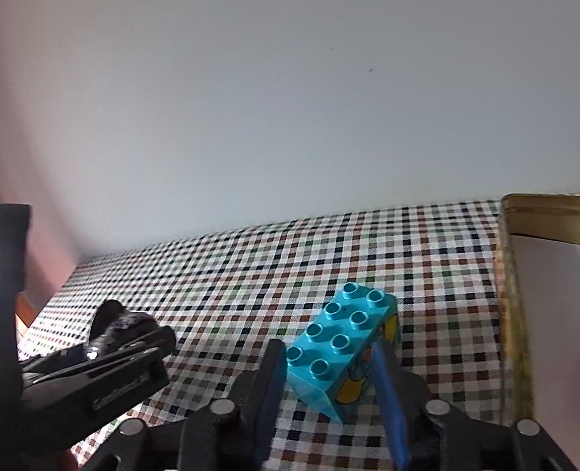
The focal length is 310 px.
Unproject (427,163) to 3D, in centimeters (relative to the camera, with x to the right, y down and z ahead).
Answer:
(14.9, -8.3, 31.4)

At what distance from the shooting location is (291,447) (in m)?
0.17

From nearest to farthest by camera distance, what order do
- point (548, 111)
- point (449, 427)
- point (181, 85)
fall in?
point (449, 427) < point (548, 111) < point (181, 85)

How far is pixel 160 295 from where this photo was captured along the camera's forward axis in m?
0.37

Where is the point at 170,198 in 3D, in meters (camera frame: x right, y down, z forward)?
(-0.174, -0.056, 0.426)

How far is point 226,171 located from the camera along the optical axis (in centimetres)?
38.0

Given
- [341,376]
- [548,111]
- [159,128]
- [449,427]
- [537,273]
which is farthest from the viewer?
[159,128]

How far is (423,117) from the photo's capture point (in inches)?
11.34

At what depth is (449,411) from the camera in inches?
2.56

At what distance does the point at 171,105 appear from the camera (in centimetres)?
34.4

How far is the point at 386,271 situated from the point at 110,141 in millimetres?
415

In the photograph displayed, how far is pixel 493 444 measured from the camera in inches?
2.01

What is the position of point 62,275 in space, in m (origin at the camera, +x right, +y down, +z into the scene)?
(-0.549, 0.076, 0.591)

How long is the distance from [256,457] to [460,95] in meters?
0.34

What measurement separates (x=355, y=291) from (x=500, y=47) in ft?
0.92

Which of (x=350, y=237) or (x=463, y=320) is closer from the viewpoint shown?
(x=463, y=320)

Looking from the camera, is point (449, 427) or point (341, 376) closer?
point (449, 427)

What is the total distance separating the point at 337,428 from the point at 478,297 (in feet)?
0.50

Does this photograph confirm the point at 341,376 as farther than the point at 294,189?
No

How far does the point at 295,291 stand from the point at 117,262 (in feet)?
1.27

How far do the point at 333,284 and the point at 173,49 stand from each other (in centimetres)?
32.5

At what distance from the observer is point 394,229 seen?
1.053ft

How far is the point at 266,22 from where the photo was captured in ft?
0.87
